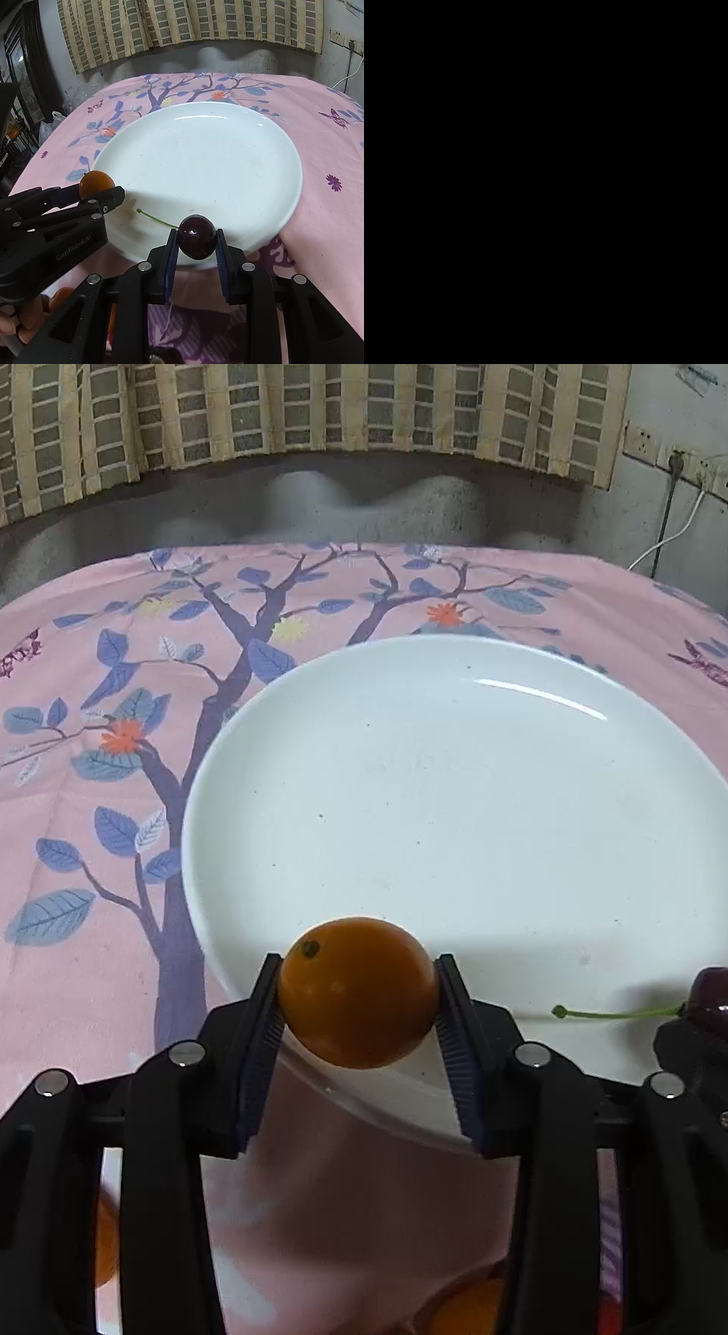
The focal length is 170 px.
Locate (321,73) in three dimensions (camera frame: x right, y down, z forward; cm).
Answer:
(69.1, -57.9, 52.4)

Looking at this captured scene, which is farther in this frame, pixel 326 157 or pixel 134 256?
pixel 326 157

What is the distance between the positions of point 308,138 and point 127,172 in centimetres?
27.7

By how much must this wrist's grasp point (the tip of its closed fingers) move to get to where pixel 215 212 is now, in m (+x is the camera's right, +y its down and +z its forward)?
(0.021, -0.012, 0.042)

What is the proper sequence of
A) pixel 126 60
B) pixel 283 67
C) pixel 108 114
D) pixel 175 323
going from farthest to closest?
1. pixel 126 60
2. pixel 283 67
3. pixel 108 114
4. pixel 175 323

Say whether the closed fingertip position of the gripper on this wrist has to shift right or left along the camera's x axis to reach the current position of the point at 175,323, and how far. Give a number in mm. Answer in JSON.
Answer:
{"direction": "left", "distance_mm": 21}

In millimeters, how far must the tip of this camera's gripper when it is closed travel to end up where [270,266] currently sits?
75

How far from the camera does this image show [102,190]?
14.9 cm

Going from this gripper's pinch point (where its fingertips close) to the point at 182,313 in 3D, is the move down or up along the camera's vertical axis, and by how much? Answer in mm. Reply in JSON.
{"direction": "down", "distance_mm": 64}

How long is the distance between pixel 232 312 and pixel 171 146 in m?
0.220

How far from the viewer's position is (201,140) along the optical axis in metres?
0.246

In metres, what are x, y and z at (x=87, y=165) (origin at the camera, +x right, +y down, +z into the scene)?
(-0.171, -0.031, 0.275)

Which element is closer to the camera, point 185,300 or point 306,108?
point 185,300

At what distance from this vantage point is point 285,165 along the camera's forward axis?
167mm

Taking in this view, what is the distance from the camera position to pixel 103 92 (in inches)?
19.87

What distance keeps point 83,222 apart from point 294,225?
175mm

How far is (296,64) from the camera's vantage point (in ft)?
1.868

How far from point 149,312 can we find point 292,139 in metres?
0.281

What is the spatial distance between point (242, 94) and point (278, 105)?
8.1cm

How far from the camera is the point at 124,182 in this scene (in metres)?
0.220

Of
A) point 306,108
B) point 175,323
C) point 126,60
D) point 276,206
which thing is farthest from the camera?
point 126,60

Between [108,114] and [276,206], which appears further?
[108,114]

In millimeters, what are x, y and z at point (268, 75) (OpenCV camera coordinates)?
(233, -302, 371)

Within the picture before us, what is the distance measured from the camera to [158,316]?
0.114 m

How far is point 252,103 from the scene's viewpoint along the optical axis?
0.943 ft

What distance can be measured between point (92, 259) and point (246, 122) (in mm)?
269

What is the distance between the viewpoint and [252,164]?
0.648ft
